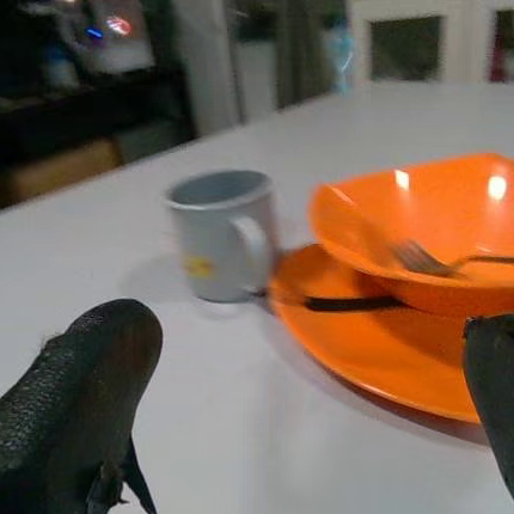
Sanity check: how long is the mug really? 4.1 in.
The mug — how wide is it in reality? 2.9 in.
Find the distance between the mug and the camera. 12.8 in.
